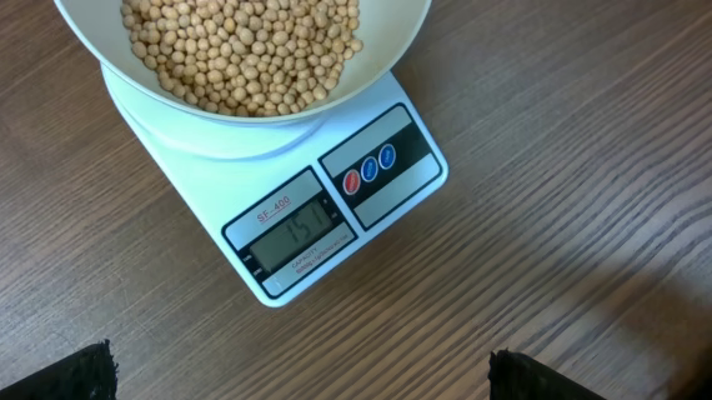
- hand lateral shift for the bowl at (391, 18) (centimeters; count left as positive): -4.1
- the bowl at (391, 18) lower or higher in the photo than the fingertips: higher
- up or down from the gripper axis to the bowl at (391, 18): up
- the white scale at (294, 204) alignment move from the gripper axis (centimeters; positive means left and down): 1.1, 2.6
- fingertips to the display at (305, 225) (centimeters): 16.1
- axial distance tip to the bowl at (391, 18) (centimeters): 16.5
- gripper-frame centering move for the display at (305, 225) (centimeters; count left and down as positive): 0.4, 3.9
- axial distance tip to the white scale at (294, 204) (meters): 0.159
